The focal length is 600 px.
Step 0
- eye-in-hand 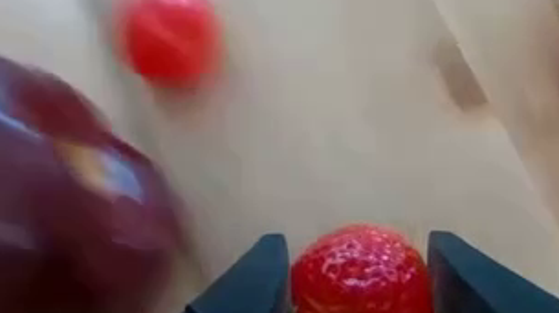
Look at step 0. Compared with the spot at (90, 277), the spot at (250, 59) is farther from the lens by 6 centimetres.
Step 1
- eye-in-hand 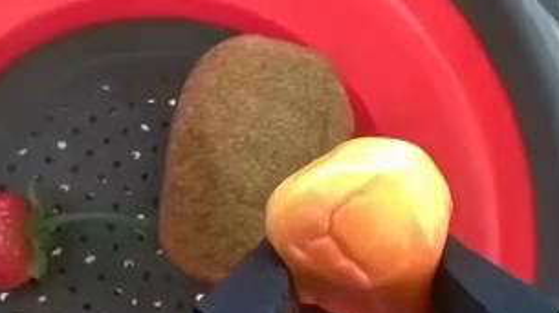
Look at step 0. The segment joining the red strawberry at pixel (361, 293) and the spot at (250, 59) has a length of 8 centimetres.
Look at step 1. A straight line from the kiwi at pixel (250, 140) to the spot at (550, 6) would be 161 centimetres long.
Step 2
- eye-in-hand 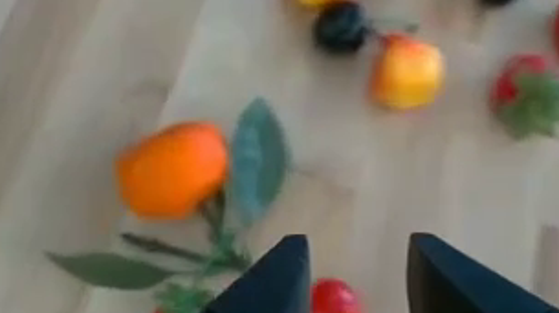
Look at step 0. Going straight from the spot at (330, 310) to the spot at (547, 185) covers 8 centimetres.
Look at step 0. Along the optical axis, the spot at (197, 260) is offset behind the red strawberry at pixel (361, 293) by 5 centimetres.
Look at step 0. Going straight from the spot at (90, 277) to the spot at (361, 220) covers 7 centimetres.
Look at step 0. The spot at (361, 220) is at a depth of 15 centimetres.
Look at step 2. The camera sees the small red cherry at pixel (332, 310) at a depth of 22 centimetres.
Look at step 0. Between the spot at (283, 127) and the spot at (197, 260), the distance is 4 centimetres.
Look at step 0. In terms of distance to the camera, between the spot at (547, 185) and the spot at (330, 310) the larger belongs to the spot at (547, 185).
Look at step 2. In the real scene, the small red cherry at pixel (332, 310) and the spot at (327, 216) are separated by 4 centimetres, point to point.
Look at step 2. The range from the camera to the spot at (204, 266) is 24 centimetres.
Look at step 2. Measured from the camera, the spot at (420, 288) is 9 centimetres away.
